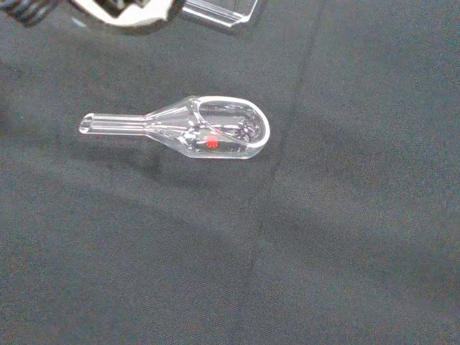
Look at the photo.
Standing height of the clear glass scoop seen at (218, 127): 2.8 centimetres
